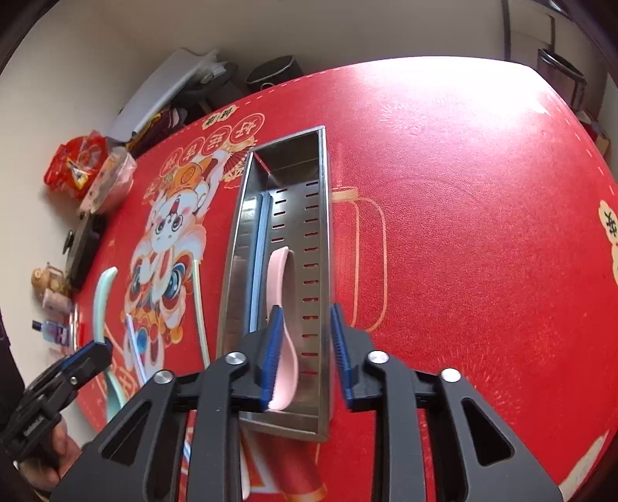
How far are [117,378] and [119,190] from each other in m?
0.455

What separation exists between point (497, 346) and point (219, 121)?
574 mm

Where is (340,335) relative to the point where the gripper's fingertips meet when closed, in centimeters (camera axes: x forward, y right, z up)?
(-3.5, 1.4, 0.4)

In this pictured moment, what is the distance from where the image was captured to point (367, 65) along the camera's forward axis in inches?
12.72

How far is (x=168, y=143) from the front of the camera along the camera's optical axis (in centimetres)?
51.9

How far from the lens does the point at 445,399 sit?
0.054m

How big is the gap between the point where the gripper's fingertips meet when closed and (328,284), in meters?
0.041

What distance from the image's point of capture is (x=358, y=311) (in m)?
0.188

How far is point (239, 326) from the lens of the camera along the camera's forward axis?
0.660 feet

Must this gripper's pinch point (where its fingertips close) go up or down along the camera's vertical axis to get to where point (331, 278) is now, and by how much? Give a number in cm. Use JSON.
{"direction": "up", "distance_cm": 2.1}

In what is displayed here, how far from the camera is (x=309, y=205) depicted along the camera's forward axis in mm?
247

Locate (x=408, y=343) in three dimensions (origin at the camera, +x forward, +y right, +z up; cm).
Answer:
(16.2, 7.9, -6.7)

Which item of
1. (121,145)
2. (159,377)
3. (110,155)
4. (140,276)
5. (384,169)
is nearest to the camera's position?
(159,377)

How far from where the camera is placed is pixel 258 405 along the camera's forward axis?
65 millimetres

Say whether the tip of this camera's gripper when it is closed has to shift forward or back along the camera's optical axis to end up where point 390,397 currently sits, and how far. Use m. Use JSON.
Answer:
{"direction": "back", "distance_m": 0.071}

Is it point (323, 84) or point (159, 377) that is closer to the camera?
point (159, 377)

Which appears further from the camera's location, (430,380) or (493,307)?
(493,307)

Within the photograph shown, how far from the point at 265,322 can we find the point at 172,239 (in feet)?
0.721

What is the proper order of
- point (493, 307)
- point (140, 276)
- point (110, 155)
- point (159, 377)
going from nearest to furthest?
point (159, 377) < point (493, 307) < point (140, 276) < point (110, 155)

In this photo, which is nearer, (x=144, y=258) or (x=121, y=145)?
(x=144, y=258)

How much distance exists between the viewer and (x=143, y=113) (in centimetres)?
68.8

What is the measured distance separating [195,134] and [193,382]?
0.549m

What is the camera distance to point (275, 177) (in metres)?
0.284

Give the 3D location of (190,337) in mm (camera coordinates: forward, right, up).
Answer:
(245, -133, -94)

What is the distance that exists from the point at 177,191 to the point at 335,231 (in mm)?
319

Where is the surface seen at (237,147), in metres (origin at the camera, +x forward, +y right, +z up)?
(0.351, -0.110, 0.179)

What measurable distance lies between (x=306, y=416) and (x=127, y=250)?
0.456 meters
